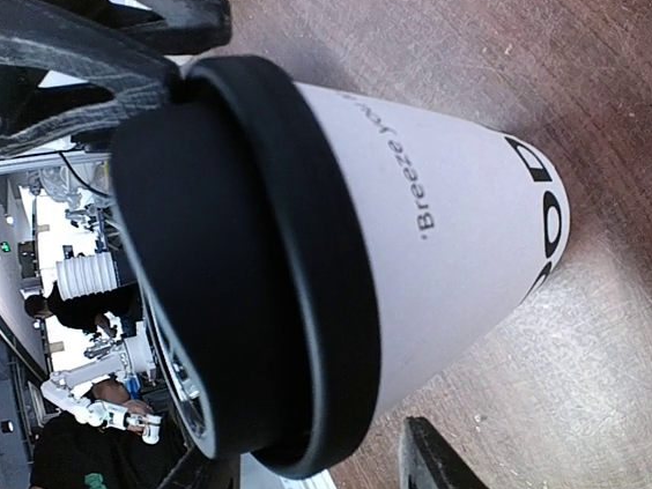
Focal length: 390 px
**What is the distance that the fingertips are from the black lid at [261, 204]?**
Approximately 7.2 cm.

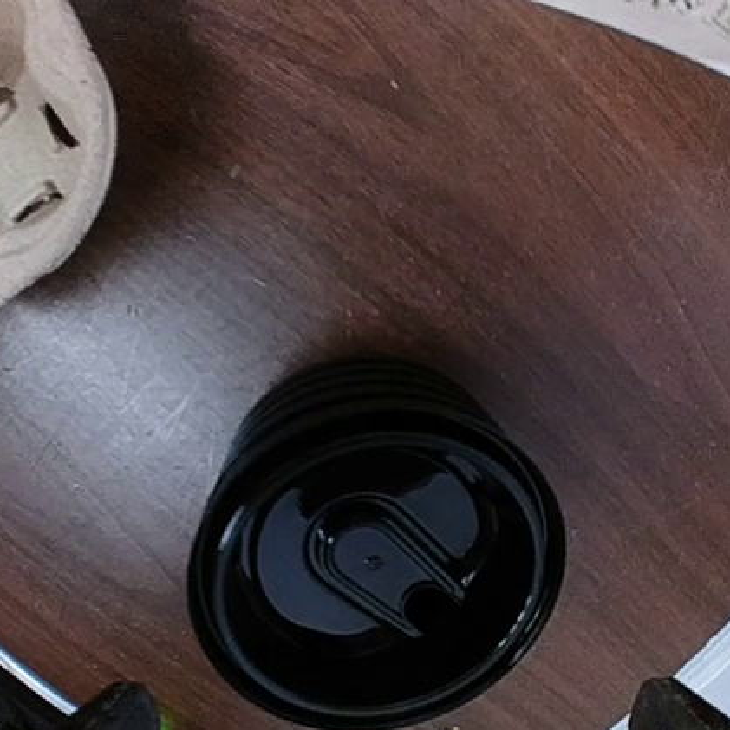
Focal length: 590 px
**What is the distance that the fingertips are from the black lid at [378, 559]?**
Approximately 5.5 cm.

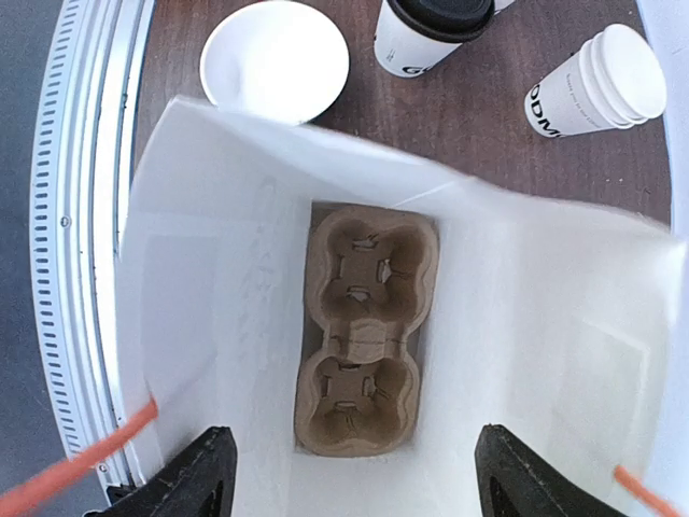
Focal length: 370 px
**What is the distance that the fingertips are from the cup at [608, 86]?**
Approximately 31.0 cm.

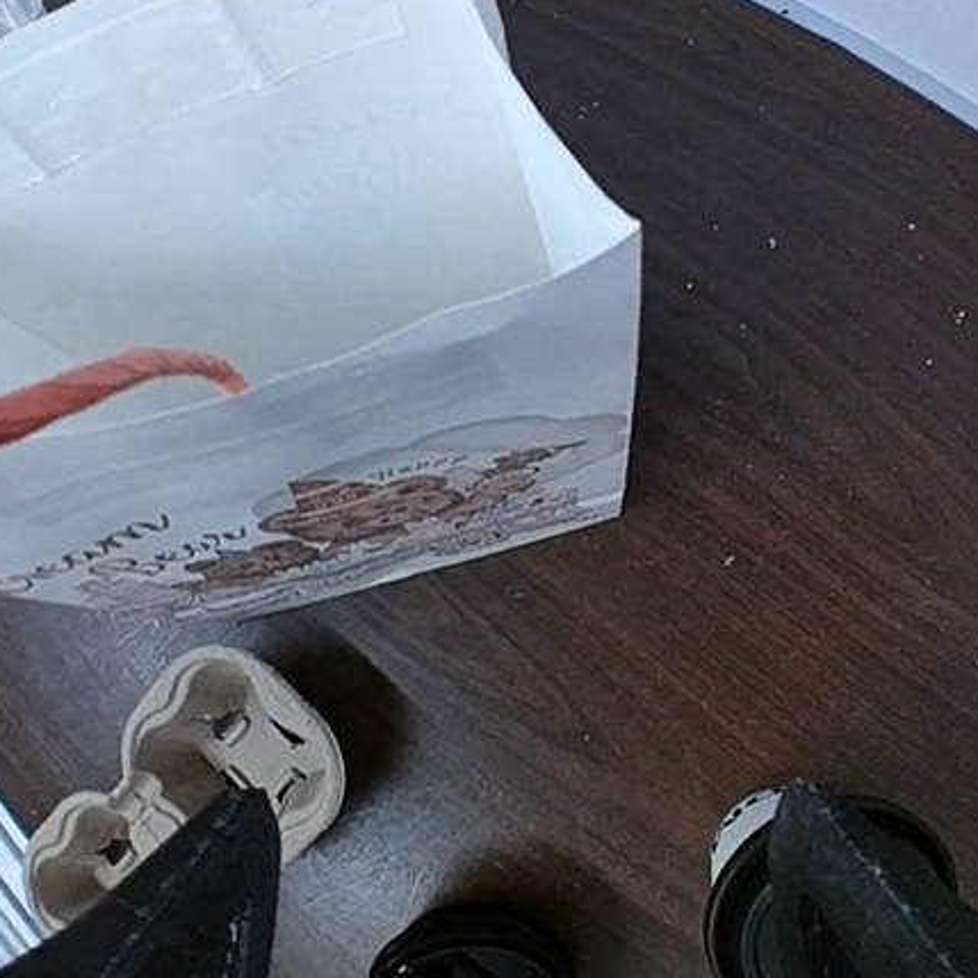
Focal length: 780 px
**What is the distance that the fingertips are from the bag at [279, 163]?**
Approximately 17.9 cm.

